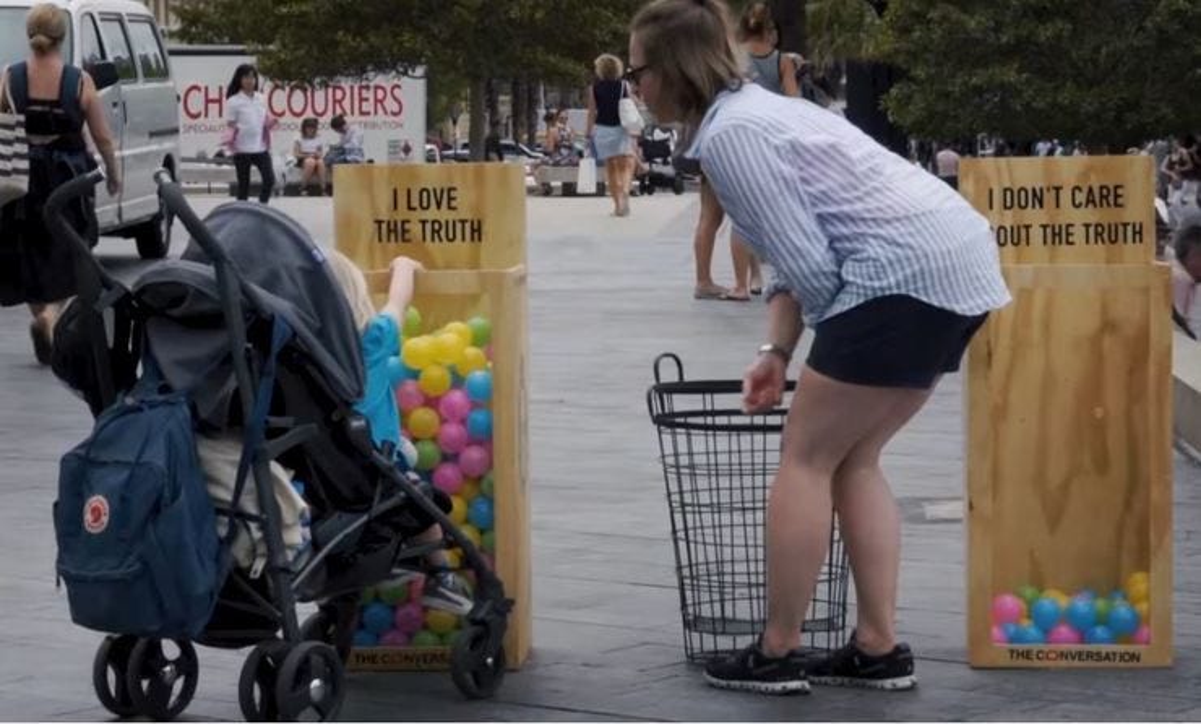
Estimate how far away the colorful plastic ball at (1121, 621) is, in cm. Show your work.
Opposite edges: (1123, 602), (1123, 636)
Actual span ≈ 8.0 cm
Apparent span = 636 - 602 = 34 px
Focal length ≈ 4250 px
Distance = focal length * actual span / apparent span = 4250 * 8.0 / 34 = 1000.0 cm
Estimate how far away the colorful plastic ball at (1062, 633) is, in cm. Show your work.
Opposite edges: (1047, 637), (1081, 636)
Actual span ≈ 8.2 cm
Apparent span = sqrt((1081 - 1047)^2 + (637 - 636)^2) = 34 px
Distance = focal length * actual span / apparent span = 4250 * 8.2 / 34 = 1025.0 cm
